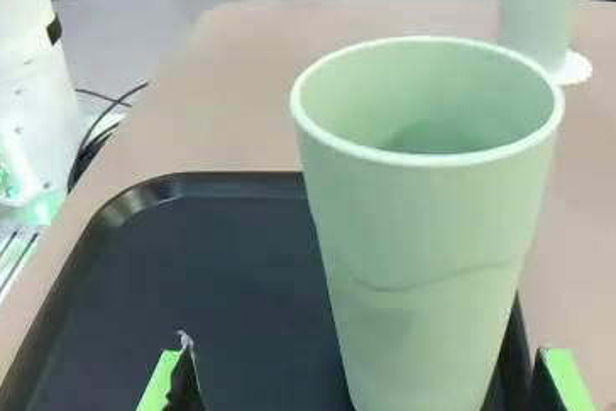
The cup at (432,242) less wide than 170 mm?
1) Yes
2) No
1)
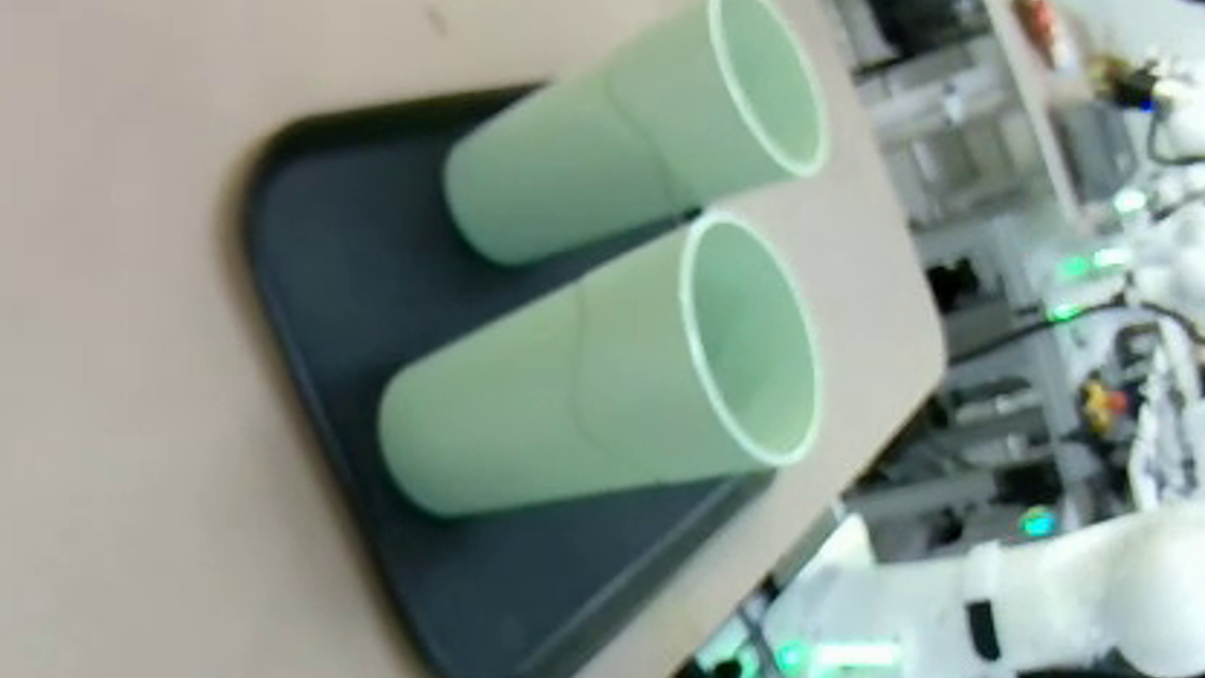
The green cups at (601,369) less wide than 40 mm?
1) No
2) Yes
1)
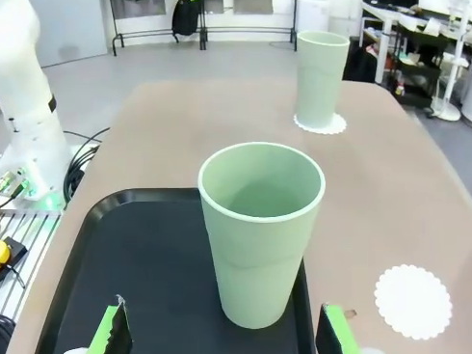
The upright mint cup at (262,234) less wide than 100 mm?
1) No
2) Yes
2)
